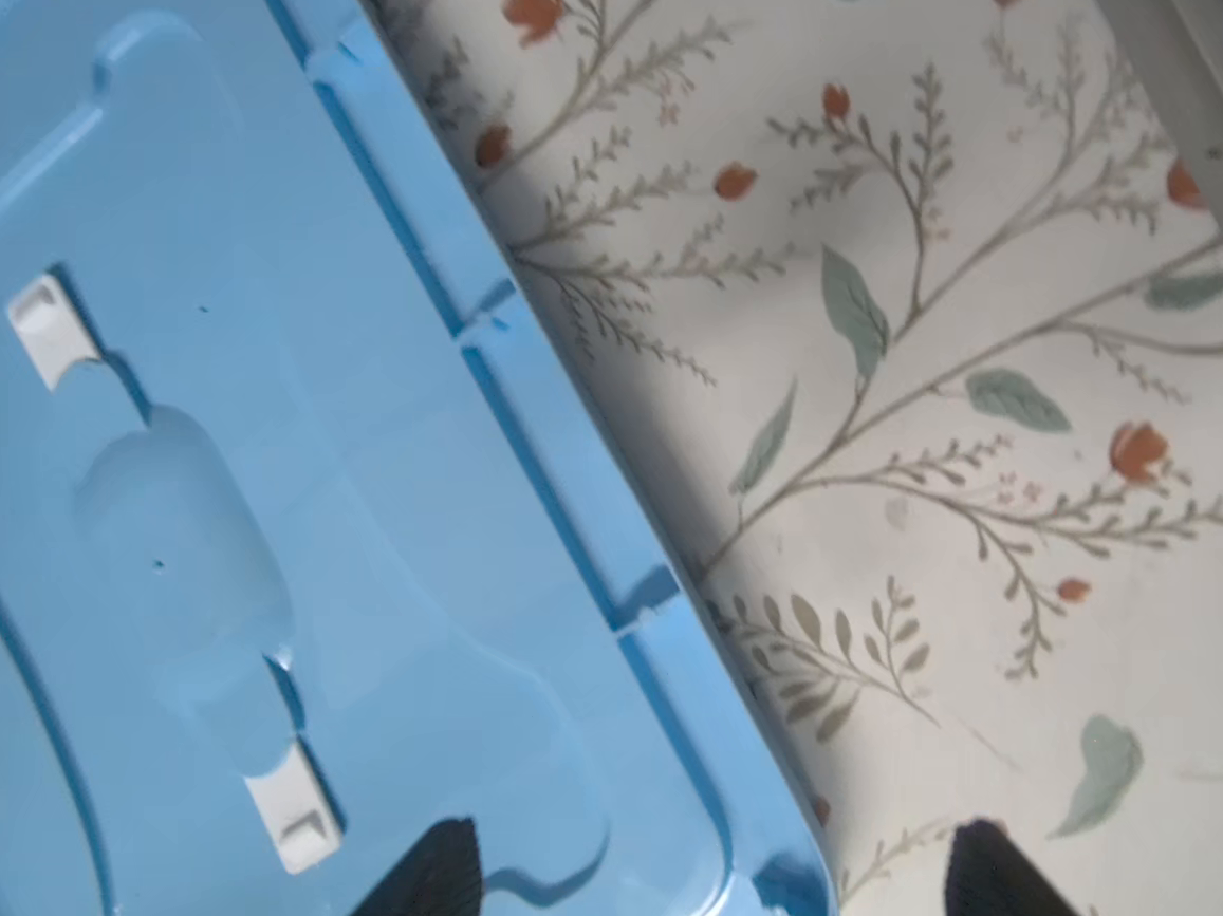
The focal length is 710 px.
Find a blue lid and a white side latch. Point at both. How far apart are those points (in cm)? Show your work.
Blue lid: at (206, 575), depth ≈ 18.9 cm
White side latch: at (298, 818), depth ≈ 18.7 cm
Offset in the image plane ≈ 6.5 cm
Depth offset = 18.9 - 18.7 = 0.2 cm
Straight-line distance = √(offset in the image plane² + depth offset²) = √(6.5² + 0.2²) = 6.5 cm
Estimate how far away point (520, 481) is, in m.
0.172
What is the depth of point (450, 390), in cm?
17.6
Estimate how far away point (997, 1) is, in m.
0.153
